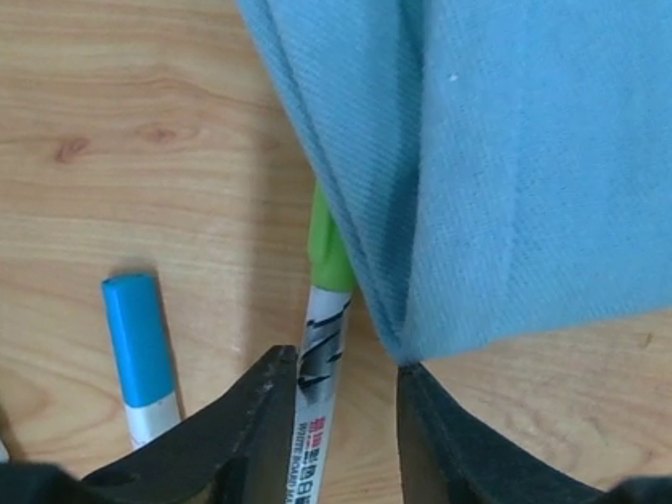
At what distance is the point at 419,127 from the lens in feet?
0.422

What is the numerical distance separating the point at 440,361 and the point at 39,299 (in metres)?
0.101

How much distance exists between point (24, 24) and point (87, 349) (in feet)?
0.254

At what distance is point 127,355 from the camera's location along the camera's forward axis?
0.147 m

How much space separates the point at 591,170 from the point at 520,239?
0.018m

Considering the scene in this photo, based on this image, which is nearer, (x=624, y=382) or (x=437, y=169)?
(x=437, y=169)

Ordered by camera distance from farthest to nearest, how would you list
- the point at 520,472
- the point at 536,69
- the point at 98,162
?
the point at 98,162
the point at 536,69
the point at 520,472

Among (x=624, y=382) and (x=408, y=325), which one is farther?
(x=624, y=382)

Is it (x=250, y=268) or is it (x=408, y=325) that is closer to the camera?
(x=408, y=325)

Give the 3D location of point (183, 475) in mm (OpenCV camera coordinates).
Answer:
(-18, 26, 73)

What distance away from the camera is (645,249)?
0.401ft

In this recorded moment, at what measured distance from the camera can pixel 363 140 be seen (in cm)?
12.8

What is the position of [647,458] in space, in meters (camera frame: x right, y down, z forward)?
(0.082, 0.055, 0.161)

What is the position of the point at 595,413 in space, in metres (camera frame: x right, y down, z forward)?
(0.067, 0.042, 0.159)

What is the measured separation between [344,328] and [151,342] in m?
0.046

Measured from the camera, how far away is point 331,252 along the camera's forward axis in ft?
0.462

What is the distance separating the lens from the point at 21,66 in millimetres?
146

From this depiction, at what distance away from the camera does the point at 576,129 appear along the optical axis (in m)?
0.117

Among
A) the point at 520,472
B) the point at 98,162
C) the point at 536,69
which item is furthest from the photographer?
the point at 98,162

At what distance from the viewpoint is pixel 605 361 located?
15.6 cm

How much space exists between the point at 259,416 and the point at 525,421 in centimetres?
8.8

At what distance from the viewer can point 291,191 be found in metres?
0.149

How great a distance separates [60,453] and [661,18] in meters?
0.171
